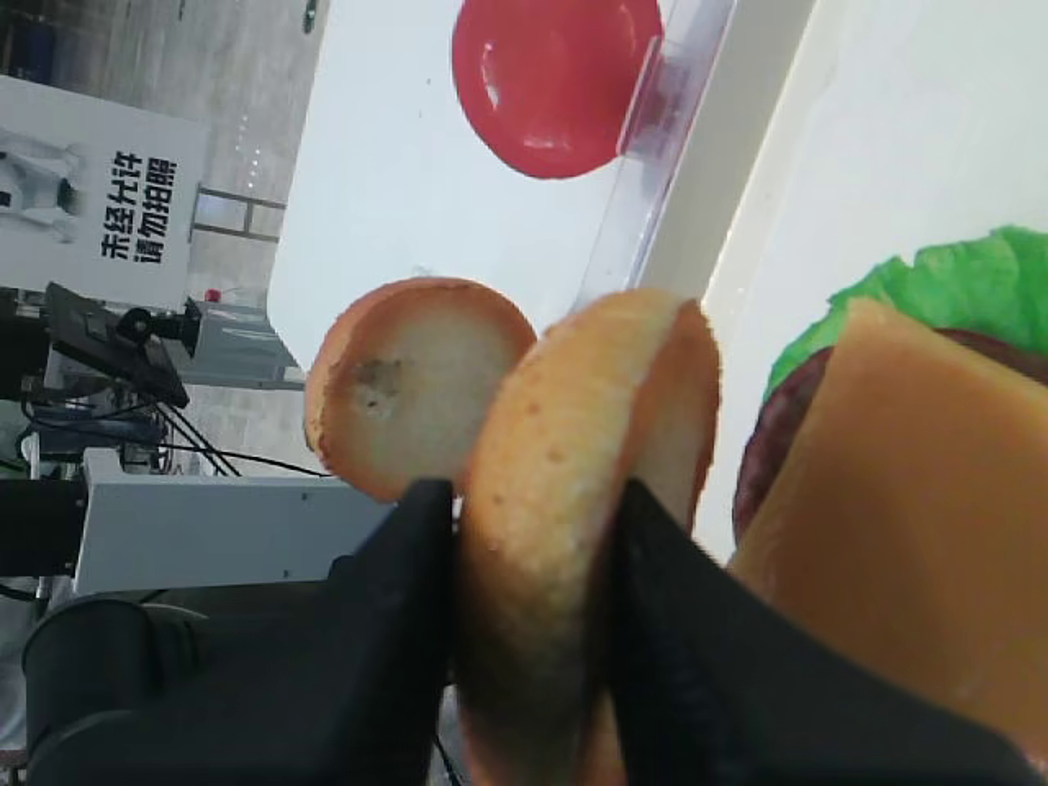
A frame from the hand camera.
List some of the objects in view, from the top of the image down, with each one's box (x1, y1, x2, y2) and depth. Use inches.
1. red plate: [452, 0, 663, 178]; 10.6 in
2. white sign: [0, 77, 208, 308]; 97.9 in
3. green lettuce leaf: [765, 226, 1048, 398]; 6.9 in
4. orange cheese slice: [730, 301, 1048, 763]; 6.1 in
5. brown burger patty: [732, 329, 1048, 542]; 7.4 in

